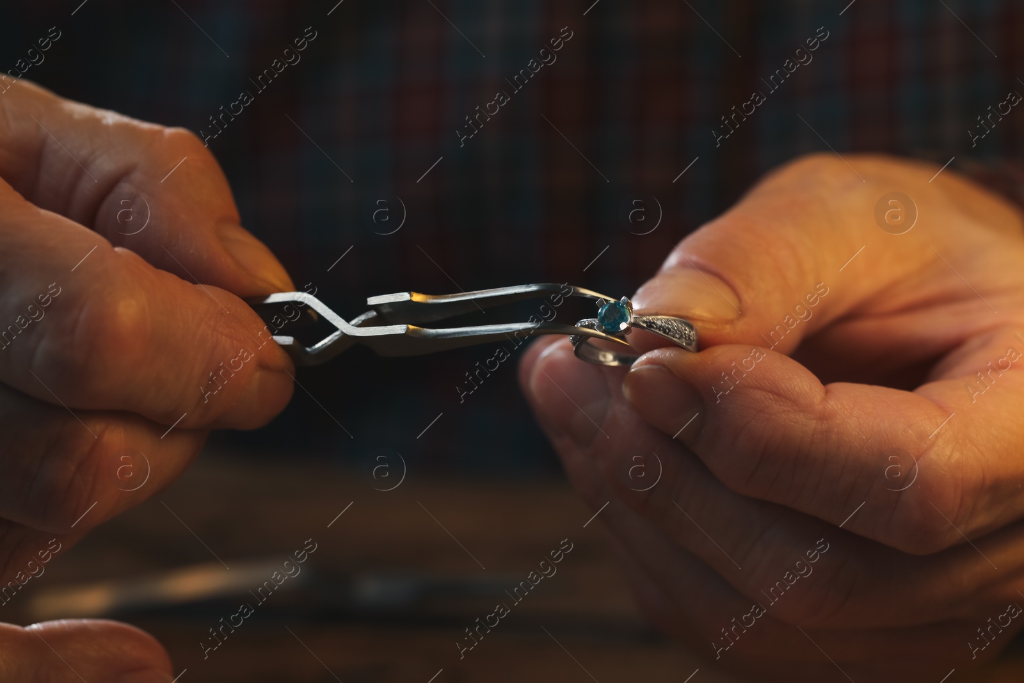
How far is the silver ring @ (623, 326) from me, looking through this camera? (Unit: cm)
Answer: The silver ring @ (623, 326) sits about 18.4 centimeters away.
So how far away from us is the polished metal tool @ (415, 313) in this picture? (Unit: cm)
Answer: Roughly 18.7 centimeters from the viewpoint.
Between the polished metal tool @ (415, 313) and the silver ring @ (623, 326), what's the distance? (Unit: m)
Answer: I'd say 0.034 meters.
